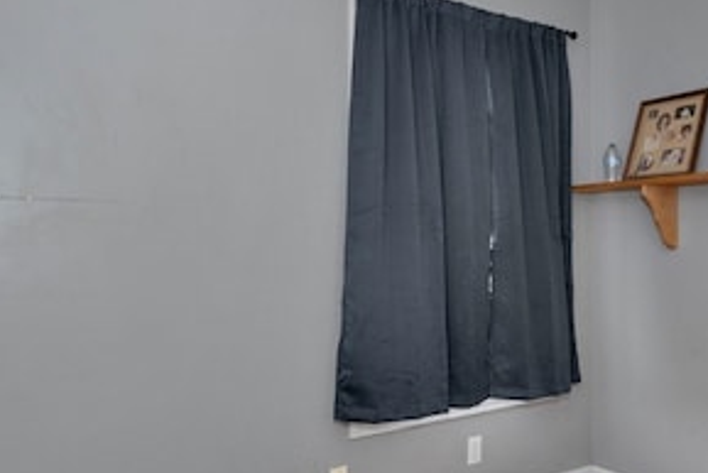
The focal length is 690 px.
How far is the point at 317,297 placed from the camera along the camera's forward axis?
8.08 feet

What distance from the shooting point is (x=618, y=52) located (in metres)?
3.16

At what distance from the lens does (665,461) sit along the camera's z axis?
9.43 ft

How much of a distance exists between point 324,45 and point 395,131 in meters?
0.39

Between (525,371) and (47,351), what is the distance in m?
1.85

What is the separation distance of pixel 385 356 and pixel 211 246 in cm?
75

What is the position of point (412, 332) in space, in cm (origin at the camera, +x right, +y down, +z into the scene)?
(23, 37, 258)

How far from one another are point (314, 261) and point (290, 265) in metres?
0.10

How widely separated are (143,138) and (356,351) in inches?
39.7

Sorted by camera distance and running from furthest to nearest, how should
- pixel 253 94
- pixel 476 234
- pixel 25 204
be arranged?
1. pixel 476 234
2. pixel 253 94
3. pixel 25 204

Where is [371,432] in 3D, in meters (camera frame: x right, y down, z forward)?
(0.07, 0.74, 2.55)

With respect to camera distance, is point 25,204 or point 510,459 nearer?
point 25,204

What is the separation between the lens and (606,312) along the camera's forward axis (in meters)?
3.18

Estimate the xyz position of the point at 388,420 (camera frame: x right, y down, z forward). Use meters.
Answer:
(0.13, 0.69, 2.52)

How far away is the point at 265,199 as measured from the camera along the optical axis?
7.76ft

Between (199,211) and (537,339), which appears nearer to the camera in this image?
(199,211)

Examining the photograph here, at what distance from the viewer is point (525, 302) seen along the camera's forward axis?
9.52ft

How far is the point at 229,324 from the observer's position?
2285 mm

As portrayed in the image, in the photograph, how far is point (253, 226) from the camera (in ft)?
7.68

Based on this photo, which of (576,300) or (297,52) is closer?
(297,52)

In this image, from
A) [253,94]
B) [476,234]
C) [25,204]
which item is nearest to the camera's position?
[25,204]

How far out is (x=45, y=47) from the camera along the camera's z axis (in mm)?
2037

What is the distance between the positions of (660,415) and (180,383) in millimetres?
2065
